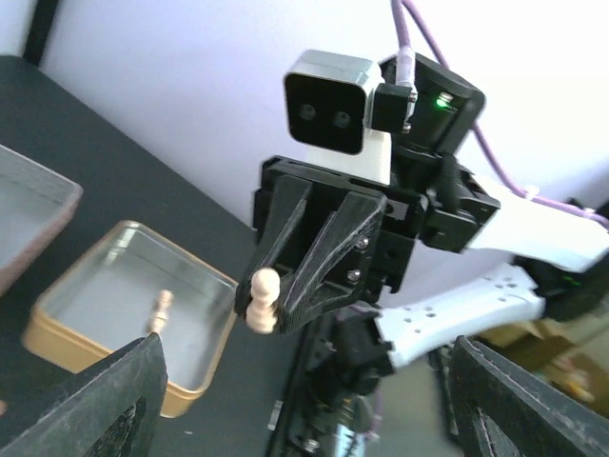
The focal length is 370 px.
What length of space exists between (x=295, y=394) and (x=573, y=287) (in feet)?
1.20

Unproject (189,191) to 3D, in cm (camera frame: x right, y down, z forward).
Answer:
(-22.1, -7.4, 71.1)

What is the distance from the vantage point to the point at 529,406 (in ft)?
0.20

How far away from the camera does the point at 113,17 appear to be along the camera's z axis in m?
0.68

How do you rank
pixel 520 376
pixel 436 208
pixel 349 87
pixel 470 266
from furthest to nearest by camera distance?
pixel 470 266
pixel 436 208
pixel 349 87
pixel 520 376

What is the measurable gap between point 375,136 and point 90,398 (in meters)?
0.17

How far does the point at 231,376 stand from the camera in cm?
48.3

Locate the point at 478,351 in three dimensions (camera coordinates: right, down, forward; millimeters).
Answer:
(38, 27, 81)

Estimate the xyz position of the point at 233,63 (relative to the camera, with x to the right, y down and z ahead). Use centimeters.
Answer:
(-13.2, -30.4, 67.6)

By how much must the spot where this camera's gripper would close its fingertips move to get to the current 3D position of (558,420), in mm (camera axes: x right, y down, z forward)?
(38, -4, -40)

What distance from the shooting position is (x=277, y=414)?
1.585ft

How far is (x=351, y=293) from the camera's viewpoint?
207 mm

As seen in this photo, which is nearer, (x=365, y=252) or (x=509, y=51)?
(x=365, y=252)

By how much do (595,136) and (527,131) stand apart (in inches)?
4.28

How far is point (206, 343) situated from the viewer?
49.0 cm

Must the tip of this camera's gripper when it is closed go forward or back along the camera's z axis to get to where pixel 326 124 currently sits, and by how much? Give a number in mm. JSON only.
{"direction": "forward", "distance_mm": 95}

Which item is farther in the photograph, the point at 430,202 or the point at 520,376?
the point at 430,202

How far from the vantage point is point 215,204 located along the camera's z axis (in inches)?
28.81

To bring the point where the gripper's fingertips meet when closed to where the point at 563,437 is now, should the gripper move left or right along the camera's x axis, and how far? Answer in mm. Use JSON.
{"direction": "right", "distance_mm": 37}

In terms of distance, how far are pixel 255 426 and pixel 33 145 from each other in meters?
0.51

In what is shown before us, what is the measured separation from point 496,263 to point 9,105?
2.984 feet

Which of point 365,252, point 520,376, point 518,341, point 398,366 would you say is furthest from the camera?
point 518,341

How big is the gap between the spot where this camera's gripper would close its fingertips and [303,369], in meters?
0.48

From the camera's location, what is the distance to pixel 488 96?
0.63 metres

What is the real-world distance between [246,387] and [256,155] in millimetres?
438

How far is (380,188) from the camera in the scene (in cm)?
21.7

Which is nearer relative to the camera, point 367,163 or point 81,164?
point 367,163
